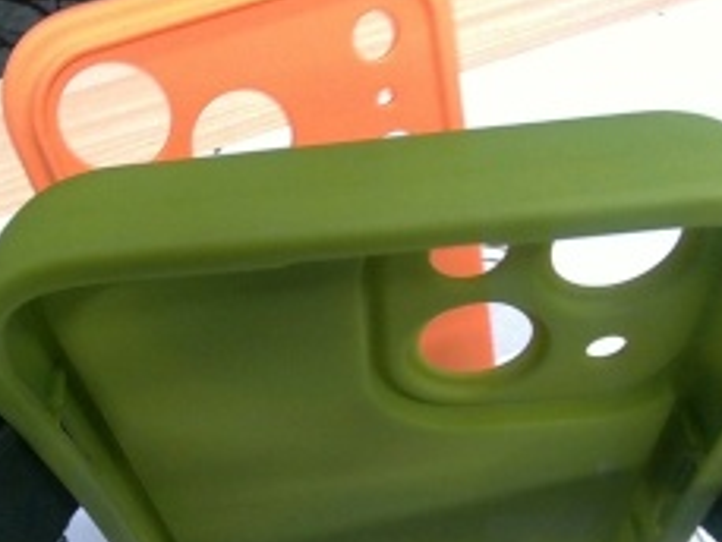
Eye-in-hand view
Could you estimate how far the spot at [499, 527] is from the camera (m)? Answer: 0.092 m
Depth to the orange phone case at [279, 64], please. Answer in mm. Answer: 110 mm
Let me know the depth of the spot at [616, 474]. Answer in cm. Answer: 8.6 cm
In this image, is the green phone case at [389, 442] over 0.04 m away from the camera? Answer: Yes
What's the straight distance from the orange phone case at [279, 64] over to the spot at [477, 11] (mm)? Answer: 259 mm
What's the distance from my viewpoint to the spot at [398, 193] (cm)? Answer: 5.6 cm
